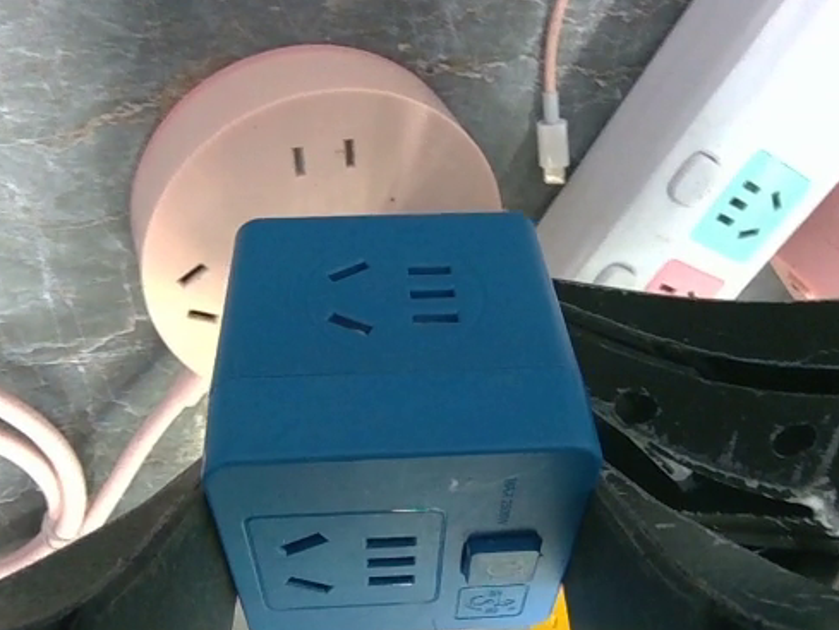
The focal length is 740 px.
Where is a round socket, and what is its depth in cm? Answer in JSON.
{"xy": [311, 136], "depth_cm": 17.5}
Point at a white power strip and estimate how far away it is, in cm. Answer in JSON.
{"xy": [776, 86], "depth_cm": 21.1}
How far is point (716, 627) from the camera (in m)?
0.073
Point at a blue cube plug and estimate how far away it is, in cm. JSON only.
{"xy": [402, 462], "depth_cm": 10.4}
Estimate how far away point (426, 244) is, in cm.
13.6
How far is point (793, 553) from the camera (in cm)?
13.6
